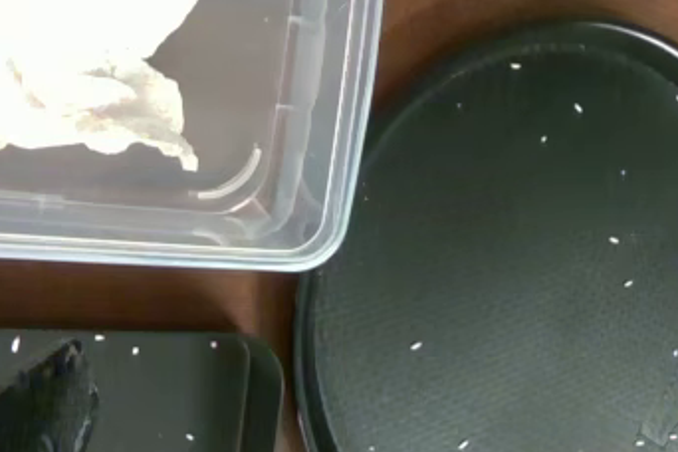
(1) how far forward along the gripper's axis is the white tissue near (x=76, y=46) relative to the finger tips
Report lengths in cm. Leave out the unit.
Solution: 19.5
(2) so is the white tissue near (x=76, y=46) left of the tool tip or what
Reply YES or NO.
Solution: YES.
